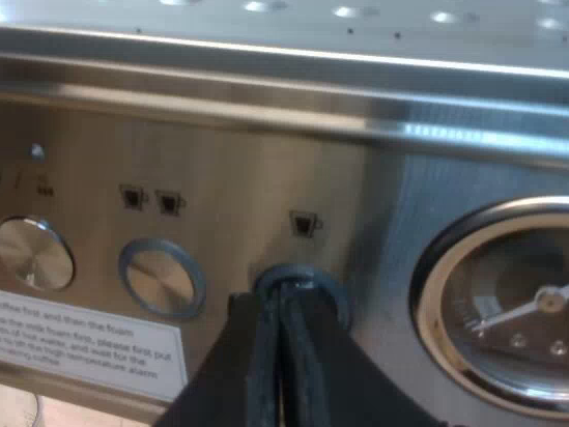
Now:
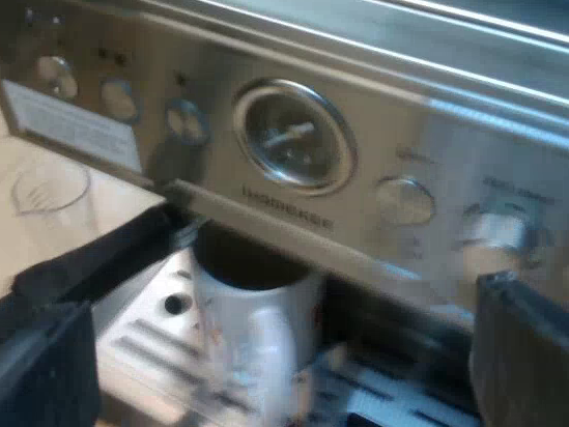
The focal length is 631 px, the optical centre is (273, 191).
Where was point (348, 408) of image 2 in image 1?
out of view
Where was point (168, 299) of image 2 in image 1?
out of view
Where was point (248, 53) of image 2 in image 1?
[466, 154]
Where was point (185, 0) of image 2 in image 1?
[323, 69]
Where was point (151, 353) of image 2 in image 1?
out of view
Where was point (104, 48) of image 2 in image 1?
[137, 187]
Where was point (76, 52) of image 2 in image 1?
[76, 203]
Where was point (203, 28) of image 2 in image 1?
[366, 118]
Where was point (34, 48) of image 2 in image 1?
out of view
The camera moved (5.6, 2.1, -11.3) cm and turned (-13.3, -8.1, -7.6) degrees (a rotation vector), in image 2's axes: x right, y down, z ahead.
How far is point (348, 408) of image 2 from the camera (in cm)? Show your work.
In image 1: out of view, so can't triangulate
Depth by eye ≈ 38.9 cm
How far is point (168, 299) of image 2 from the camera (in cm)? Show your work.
In image 1: out of view, so can't triangulate
Depth by eye ≈ 44.5 cm
